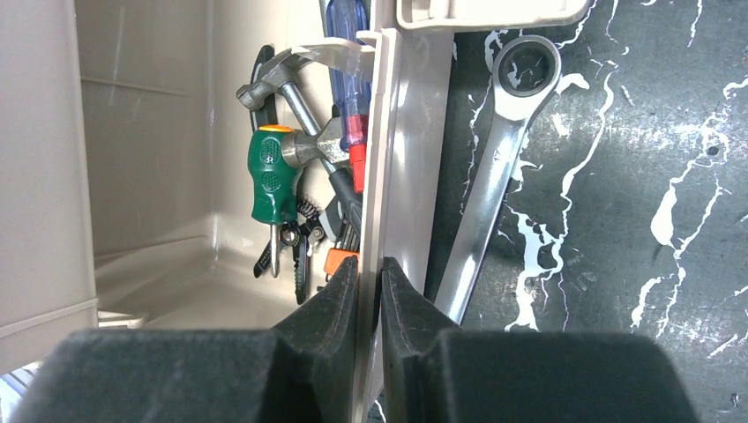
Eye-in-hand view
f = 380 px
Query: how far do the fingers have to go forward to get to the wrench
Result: 8.3 cm
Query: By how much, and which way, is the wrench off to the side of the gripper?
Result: Right by 7.5 cm
